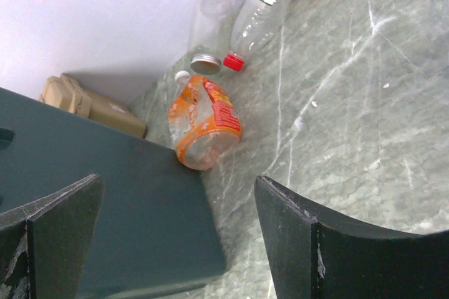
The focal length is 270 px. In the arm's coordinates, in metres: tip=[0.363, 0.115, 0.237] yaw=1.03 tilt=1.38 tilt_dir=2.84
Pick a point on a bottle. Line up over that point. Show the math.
Bottle: pixel (259, 22)
Spot straight below the gripper: (352, 219)
Error right in the image: about -0.048 m
Error up in the image: about 0.285 m
Image right, in the arm's axes = (cos(yaw), sin(yaw)) = (cos(1.03), sin(1.03)) = (0.515, 0.857)
Image up, in the arm's axes = (-sin(yaw), cos(yaw)) = (-0.857, 0.515)
Move = error right * image right + error up * image up = -0.048 * (0.515, 0.857) + 0.285 * (-0.857, 0.515) = (-0.269, 0.106) m
New position = tip + move = (0.363, 0.115) + (-0.269, 0.106) = (0.094, 0.221) m
Distance to move = sqrt((-0.269)^2 + 0.106^2) = 0.289 m
Lined up already (within 0.02 m)? 0.289 >= 0.02, so no
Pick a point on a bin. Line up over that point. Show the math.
Bin: pixel (14, 149)
Spot straight below the gripper: (352, 219)
Error right in the image: about -0.182 m
Error up in the image: about 0.060 m
Image right, in the arm's axes = (cos(yaw), sin(yaw)) = (cos(1.03), sin(1.03)) = (0.515, 0.857)
Image up, in the arm's axes = (-sin(yaw), cos(yaw)) = (-0.857, 0.515)
Move = error right * image right + error up * image up = -0.182 * (0.515, 0.857) + 0.060 * (-0.857, 0.515) = (-0.145, -0.125) m
New position = tip + move = (0.363, 0.115) + (-0.145, -0.125) = (0.218, -0.010) m
Distance to move = sqrt((-0.145)^2 + (-0.125)^2) = 0.191 m
Lined up already (within 0.02 m)? 0.191 >= 0.02, so no
